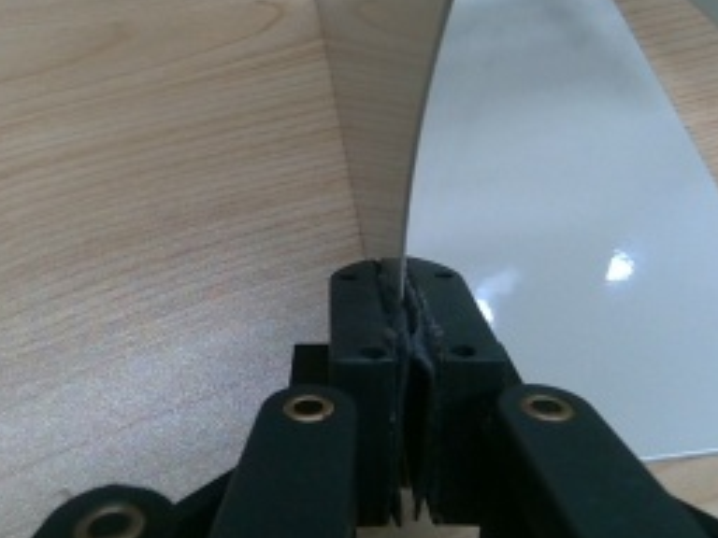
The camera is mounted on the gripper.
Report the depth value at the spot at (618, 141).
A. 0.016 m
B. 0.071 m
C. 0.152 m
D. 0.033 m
C

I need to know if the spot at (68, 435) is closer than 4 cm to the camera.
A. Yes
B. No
B

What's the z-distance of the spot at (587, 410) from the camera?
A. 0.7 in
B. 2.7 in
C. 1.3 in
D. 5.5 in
B

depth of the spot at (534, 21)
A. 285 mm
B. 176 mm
B

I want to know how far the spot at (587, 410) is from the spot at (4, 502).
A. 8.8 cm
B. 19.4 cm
A

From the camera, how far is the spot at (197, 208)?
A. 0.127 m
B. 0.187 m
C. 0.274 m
A

